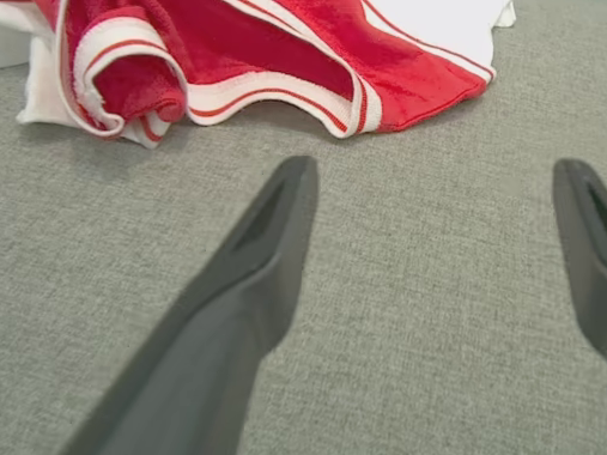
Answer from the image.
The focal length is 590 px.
**Where along the depth axis is the point at [326, 254], counting from the camera?**
approximately 8.4 inches

**What's the depth to the point at [103, 313]?**
approximately 7.8 inches

**Distance of the point at [132, 103] from the lens?**
approximately 9.0 inches

**Depth estimate for the point at [337, 260], please.**
approximately 8.3 inches

**Find the depth of the point at [408, 291].**
approximately 8.0 inches

**How far is the point at [103, 313] from the point at [132, 103]?**
approximately 3.1 inches

**Need to know if the point at [135, 212] is further from the camera than the point at [550, 30].**
no

